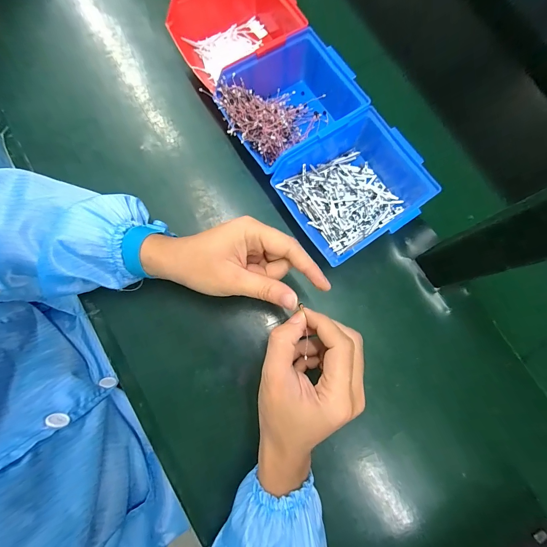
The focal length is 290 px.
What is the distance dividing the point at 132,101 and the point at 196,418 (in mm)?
399

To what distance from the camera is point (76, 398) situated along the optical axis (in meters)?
0.312

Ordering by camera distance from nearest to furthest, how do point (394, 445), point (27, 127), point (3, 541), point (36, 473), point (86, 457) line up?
point (3, 541), point (36, 473), point (86, 457), point (394, 445), point (27, 127)

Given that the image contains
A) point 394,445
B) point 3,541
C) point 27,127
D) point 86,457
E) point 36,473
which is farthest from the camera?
point 27,127

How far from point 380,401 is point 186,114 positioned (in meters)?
0.418

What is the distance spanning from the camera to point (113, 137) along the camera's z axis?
366 mm

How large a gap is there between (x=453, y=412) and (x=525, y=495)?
0.331 feet

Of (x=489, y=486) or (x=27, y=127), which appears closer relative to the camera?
(x=489, y=486)

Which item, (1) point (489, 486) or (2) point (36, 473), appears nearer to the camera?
(2) point (36, 473)

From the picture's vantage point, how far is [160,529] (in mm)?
435

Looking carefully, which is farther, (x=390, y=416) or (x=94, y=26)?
(x=94, y=26)

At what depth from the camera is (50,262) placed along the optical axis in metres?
0.260

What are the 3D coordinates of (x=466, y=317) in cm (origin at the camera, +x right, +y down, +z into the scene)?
(22.5, 5.2, 33.7)

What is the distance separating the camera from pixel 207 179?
0.367 meters

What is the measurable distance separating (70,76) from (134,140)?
0.462 ft

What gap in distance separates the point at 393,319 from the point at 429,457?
5.82 inches

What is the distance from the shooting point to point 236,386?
31.1cm

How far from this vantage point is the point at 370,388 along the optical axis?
1.054 feet

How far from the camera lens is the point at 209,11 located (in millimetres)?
363

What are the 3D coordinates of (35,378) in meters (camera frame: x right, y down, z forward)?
(-0.253, 0.112, 0.309)

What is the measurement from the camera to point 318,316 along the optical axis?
0.233 meters

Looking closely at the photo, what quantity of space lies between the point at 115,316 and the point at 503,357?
0.440 m

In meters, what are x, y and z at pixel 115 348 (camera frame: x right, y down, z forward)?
(-0.171, 0.082, 0.314)
